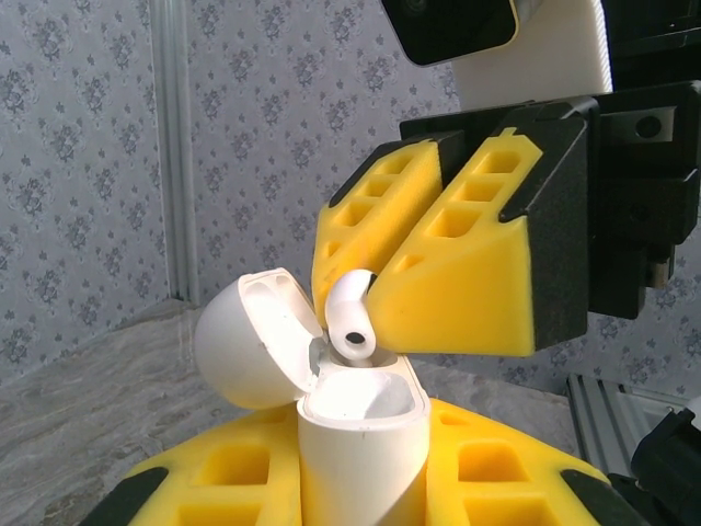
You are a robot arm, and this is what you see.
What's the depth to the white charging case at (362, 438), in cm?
I'd estimate 5.6 cm.

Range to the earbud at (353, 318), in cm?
About 8.1 cm.

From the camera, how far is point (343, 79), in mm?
Roughly 675 mm from the viewpoint.

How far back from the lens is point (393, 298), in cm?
8.3 cm, roughly.

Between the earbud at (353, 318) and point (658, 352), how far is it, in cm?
Best guess: 75.7 cm.

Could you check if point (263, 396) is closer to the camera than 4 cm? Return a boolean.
false

